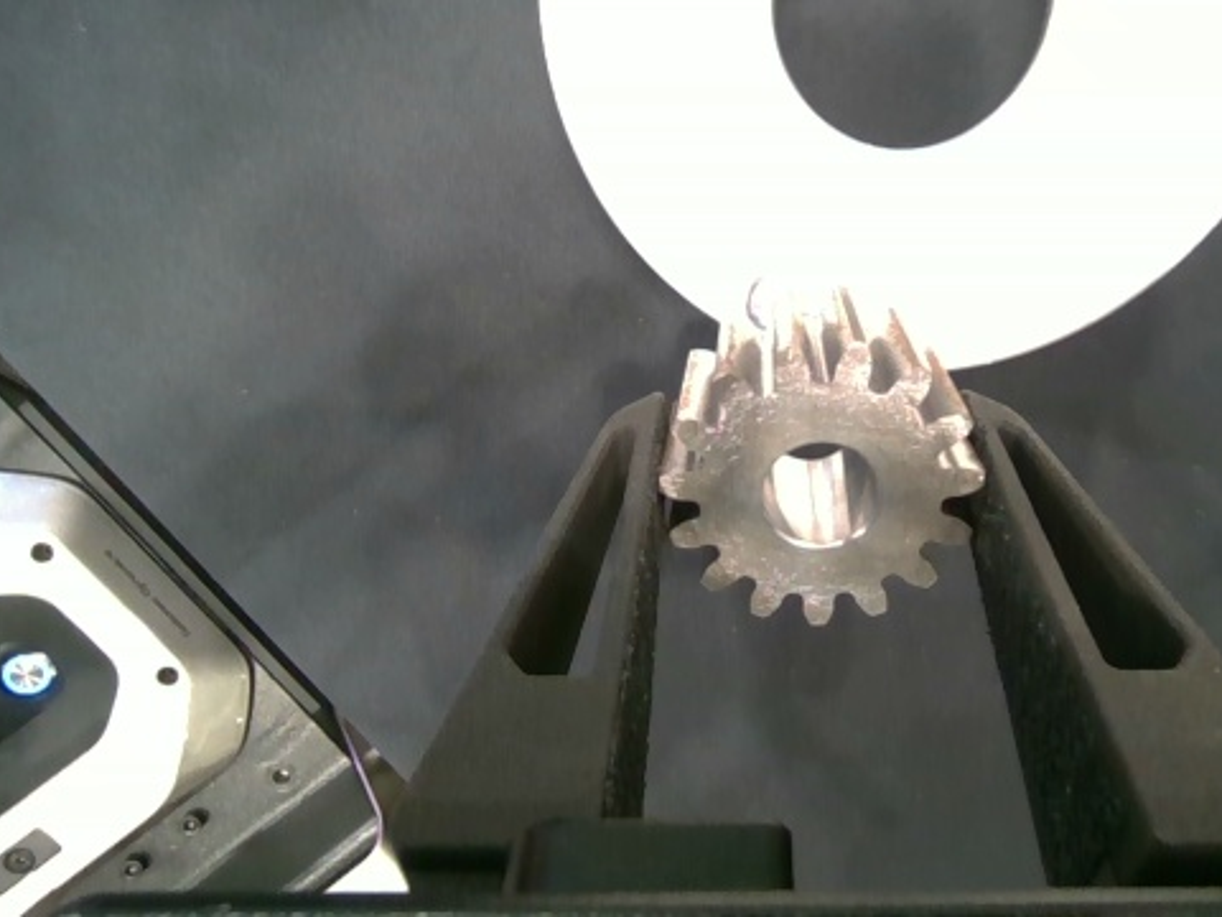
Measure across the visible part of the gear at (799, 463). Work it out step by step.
Physical span ≈ 3.9 cm
Endpoints: (668, 495), (970, 423)
Span in the image = √((970 - 668)² + (495 - 423)²) = 310 px
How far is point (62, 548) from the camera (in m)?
0.297
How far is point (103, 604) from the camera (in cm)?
30.2
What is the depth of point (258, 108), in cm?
18.0
